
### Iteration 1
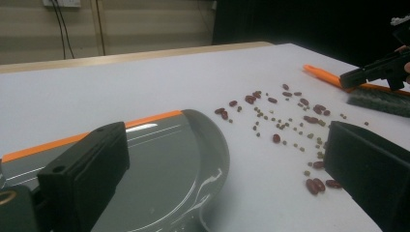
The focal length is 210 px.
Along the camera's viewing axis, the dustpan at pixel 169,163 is 0.200 meters out.
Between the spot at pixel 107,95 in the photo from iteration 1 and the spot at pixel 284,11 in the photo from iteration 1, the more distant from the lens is the spot at pixel 284,11 in the photo from iteration 1.
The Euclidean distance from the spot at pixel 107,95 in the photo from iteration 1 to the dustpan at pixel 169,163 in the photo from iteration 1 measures 0.155 meters.

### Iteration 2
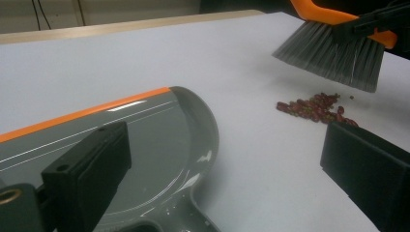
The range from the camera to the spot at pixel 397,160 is 0.059 meters.
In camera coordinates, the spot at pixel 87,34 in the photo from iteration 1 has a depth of 1.250 meters.
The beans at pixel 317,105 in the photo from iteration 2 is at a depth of 0.286 meters.
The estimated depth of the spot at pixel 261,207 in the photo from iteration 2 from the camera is 0.169 meters.
